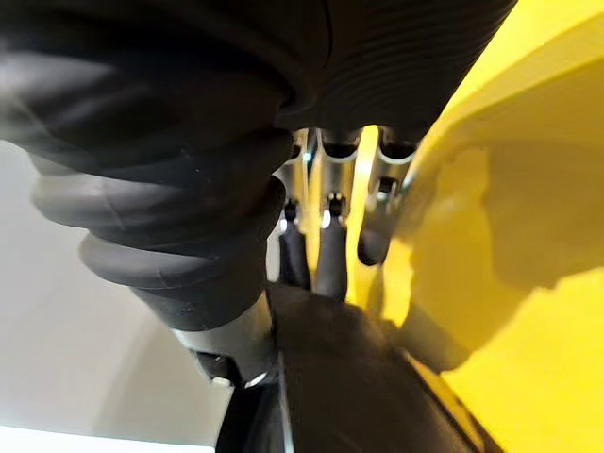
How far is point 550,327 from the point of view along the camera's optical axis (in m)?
0.081

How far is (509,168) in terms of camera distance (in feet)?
0.317

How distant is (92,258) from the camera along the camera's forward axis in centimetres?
6.0

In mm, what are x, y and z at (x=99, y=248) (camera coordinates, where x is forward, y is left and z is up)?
(60, 41, -2)

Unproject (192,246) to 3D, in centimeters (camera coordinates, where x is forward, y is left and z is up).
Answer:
(6.0, 2.2, -0.2)

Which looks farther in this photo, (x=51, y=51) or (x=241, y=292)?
(x=241, y=292)

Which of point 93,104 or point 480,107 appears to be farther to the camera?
point 480,107

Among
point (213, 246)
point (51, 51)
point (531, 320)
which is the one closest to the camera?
point (51, 51)

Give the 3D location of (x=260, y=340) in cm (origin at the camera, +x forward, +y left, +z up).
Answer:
(9.8, 1.2, -3.5)

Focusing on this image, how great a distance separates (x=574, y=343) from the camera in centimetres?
7.5

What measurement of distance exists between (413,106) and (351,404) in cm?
8.4

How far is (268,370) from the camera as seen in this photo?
0.109 m

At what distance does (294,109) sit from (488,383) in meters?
0.107

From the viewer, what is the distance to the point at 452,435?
0.085 metres

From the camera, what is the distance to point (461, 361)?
0.106 m

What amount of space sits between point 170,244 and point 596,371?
0.354ft

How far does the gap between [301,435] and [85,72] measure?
0.265 ft

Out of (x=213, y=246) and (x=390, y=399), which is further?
(x=390, y=399)

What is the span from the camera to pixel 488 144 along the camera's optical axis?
10.4 centimetres

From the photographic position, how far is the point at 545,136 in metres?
0.087

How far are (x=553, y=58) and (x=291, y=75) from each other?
0.088m

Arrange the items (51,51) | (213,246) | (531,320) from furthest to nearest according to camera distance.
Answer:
(531,320), (213,246), (51,51)

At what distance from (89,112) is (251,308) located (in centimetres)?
6.2
